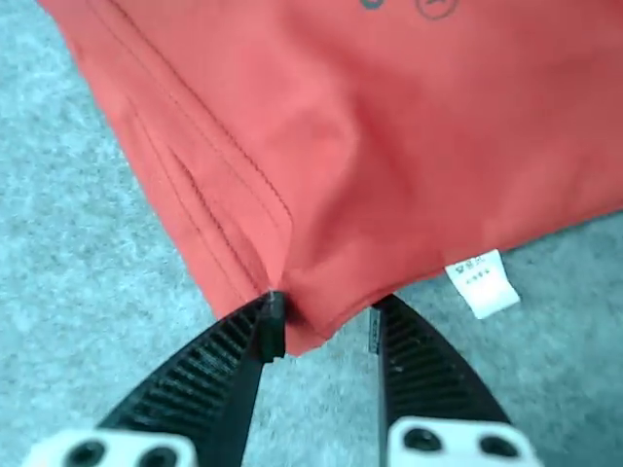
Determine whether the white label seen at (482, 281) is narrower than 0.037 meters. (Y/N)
Y

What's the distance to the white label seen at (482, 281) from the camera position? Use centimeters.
14 centimeters

